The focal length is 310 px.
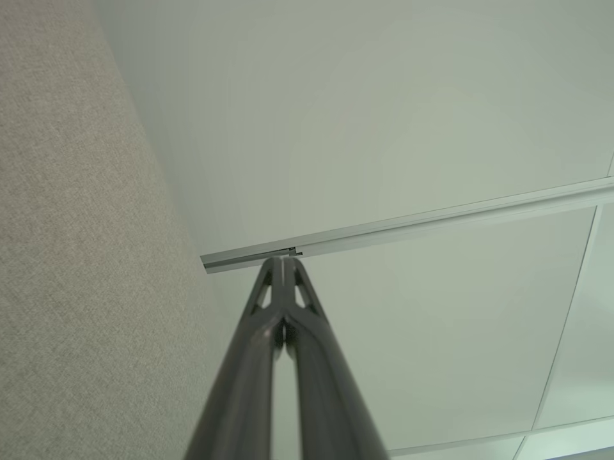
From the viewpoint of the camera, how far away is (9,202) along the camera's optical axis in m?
0.157

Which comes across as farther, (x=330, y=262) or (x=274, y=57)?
(x=330, y=262)

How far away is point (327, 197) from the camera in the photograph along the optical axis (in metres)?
0.736

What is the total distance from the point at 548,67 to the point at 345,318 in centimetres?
73.9

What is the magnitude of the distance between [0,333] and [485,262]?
37.52 inches

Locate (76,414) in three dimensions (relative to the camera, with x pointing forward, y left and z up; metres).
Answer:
(0.167, 0.136, -0.109)

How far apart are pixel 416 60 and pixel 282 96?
0.873ft

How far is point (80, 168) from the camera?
0.219 metres

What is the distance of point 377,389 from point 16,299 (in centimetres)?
110.9

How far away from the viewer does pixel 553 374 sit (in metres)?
1.078

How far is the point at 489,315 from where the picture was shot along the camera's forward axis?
94.6cm

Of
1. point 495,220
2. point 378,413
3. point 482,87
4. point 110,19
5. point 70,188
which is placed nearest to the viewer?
point 70,188

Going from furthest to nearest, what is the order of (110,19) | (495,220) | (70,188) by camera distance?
(495,220) → (110,19) → (70,188)

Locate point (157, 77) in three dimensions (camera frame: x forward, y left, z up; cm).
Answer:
(58.8, 28.7, 29.3)

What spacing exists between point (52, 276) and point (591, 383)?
1.578 metres

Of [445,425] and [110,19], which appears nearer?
[110,19]

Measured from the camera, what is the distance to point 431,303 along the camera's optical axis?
91.0cm

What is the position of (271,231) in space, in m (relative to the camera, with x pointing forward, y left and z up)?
(0.763, 0.088, -0.004)

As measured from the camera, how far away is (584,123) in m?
0.692

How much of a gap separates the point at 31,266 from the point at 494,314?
1.085m

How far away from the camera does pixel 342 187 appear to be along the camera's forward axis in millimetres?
727

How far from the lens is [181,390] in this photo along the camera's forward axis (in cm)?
28.0

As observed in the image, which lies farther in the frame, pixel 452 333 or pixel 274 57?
pixel 452 333
